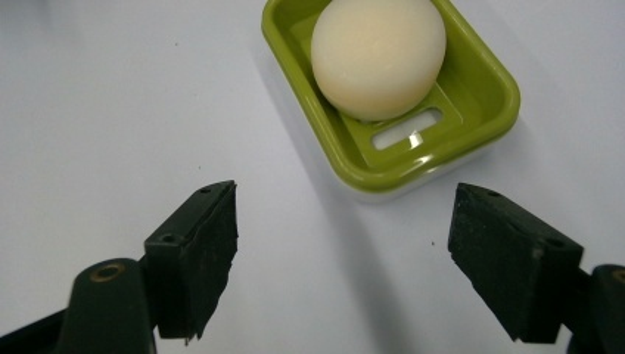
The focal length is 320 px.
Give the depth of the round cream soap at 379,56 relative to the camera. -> 14.2 cm.
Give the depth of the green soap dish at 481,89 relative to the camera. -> 15.9 cm.
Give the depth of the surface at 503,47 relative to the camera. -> 19.1 cm.
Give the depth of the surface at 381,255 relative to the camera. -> 16.5 cm.
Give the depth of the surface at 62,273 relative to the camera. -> 18.4 cm.
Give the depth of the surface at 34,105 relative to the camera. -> 22.5 cm.
